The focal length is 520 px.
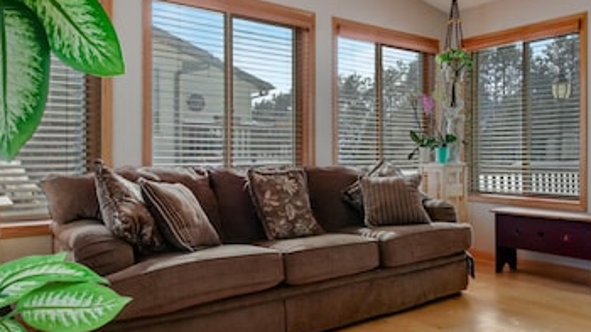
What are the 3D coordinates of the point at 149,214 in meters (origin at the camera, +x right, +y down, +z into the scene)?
(-0.74, 0.25, 2.90)

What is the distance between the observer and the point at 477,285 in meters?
4.04

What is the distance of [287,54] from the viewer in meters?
4.58

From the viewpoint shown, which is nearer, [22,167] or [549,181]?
[22,167]

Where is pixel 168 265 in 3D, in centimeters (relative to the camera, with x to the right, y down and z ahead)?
(-59, 47, 263)

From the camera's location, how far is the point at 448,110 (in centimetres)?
483

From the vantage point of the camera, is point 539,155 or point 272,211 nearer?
point 272,211

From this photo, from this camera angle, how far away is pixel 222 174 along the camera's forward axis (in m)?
3.68

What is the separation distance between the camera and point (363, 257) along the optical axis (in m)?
3.22

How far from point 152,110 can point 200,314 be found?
1.75 meters

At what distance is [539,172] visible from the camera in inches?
179

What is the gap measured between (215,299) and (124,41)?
6.38 ft

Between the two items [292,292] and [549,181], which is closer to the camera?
[292,292]

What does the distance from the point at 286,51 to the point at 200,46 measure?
2.49 ft

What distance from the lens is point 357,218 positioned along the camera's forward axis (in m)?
3.94

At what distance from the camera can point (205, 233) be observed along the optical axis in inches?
122

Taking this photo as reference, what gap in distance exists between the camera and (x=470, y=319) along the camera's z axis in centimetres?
323

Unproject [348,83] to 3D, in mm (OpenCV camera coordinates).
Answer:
(506, -771, 4840)

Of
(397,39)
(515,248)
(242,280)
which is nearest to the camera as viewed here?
(242,280)

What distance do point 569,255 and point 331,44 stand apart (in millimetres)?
2669

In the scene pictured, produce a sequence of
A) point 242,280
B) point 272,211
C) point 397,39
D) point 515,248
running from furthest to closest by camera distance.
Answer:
point 397,39 > point 515,248 > point 272,211 > point 242,280

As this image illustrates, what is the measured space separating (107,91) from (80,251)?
1.45 meters

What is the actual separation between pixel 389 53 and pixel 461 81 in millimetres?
779
